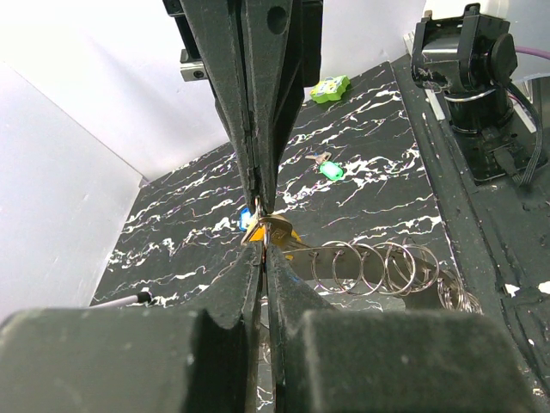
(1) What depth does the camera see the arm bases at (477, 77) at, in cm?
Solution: ~34 cm
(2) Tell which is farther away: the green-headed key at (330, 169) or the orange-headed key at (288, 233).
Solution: The green-headed key
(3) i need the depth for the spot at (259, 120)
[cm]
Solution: ~14 cm
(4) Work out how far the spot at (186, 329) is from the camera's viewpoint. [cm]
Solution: ~4 cm
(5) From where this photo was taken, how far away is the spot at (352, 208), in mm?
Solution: ~463 mm
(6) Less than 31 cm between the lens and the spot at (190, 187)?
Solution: No
